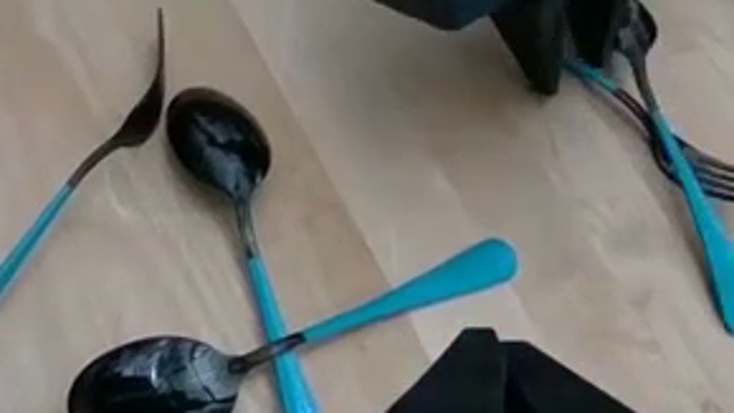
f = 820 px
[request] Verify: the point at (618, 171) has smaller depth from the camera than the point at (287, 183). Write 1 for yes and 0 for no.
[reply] 0
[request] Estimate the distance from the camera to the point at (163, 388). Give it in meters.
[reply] Around 0.229 meters
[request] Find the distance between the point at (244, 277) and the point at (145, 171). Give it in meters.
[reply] Around 0.051 meters
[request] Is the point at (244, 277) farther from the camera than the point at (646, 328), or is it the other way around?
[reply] The point at (646, 328)
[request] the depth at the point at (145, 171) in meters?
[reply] Around 0.289 meters
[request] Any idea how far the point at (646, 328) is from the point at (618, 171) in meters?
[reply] Around 0.075 meters
